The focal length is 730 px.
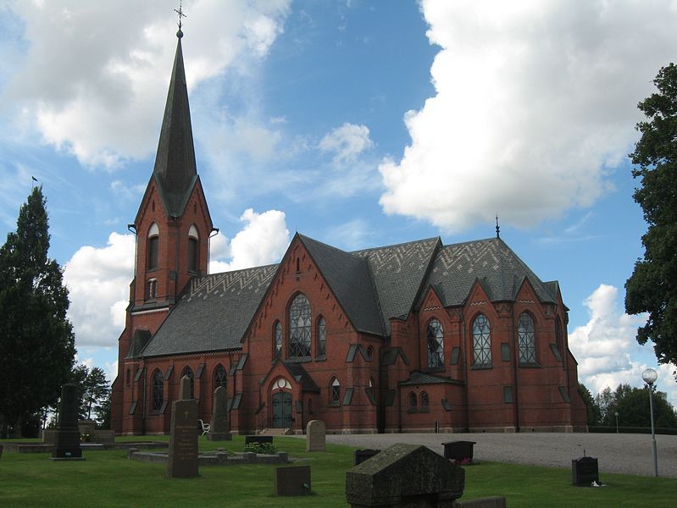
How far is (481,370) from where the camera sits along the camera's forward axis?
4909cm

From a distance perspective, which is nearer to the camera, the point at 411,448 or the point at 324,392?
the point at 411,448

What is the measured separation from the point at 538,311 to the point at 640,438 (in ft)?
44.3

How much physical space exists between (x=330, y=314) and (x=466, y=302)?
376 inches

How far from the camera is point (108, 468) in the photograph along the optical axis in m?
22.8

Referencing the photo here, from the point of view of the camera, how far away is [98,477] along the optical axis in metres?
20.3

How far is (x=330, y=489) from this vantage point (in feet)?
62.0

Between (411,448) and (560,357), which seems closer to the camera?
(411,448)

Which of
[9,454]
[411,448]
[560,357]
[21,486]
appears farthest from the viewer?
[560,357]

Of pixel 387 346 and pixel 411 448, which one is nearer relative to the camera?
pixel 411 448

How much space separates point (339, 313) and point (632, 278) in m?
24.2

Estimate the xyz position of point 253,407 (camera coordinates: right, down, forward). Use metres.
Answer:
(-6.26, 11.36, 53.59)

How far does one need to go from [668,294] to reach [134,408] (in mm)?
45508

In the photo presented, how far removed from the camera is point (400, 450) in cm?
766

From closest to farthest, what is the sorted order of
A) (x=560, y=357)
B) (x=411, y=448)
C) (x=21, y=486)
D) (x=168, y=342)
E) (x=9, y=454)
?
1. (x=411, y=448)
2. (x=21, y=486)
3. (x=9, y=454)
4. (x=560, y=357)
5. (x=168, y=342)

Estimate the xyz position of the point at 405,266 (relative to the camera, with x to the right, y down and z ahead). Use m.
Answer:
(5.20, 0.95, 56.31)

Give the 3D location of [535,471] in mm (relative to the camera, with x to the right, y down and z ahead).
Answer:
(6143, 6792, 22672)

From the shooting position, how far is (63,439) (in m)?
26.7

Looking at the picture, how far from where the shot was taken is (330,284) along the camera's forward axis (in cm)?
5141

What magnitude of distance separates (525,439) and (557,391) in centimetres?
1132

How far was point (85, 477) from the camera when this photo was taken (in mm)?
20500

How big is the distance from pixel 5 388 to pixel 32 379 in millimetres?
1712

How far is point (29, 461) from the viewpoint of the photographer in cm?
2531
